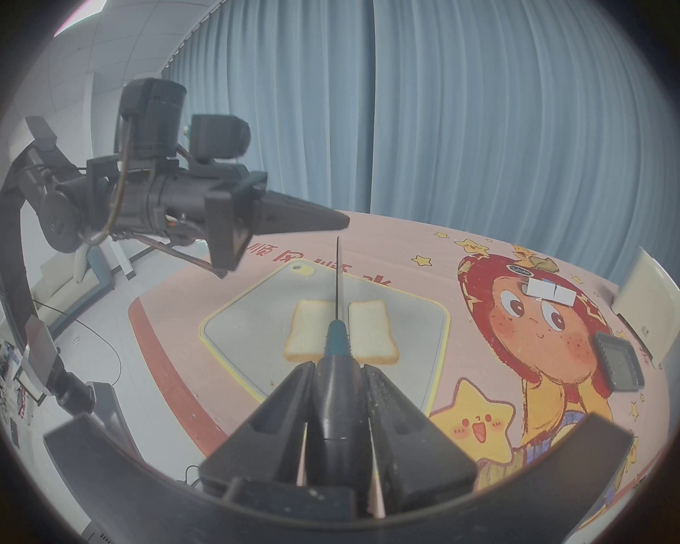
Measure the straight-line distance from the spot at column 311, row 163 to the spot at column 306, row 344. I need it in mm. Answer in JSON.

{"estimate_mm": 1195}

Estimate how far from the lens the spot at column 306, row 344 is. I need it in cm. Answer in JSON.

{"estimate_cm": 16.5}

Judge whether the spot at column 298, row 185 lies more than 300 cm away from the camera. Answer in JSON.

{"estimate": false}

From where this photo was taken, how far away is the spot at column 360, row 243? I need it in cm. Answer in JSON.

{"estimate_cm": 37.4}

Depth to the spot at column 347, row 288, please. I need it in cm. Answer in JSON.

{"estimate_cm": 25.2}

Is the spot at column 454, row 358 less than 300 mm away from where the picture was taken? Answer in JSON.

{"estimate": true}

